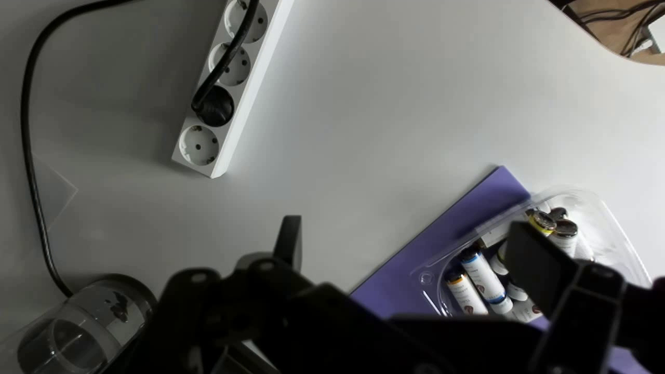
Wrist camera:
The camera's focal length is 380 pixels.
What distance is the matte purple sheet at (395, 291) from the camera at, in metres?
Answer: It's 0.434 metres away.
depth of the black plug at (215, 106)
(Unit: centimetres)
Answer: Approximately 36.2 centimetres.
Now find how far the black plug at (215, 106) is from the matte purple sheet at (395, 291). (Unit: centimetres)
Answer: I get 27.6 centimetres.
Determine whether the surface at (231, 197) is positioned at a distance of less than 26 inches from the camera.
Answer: Yes.
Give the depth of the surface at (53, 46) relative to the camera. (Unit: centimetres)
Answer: Depth: 40.4 centimetres.
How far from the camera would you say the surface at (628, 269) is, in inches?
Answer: About 16.3 inches from the camera.
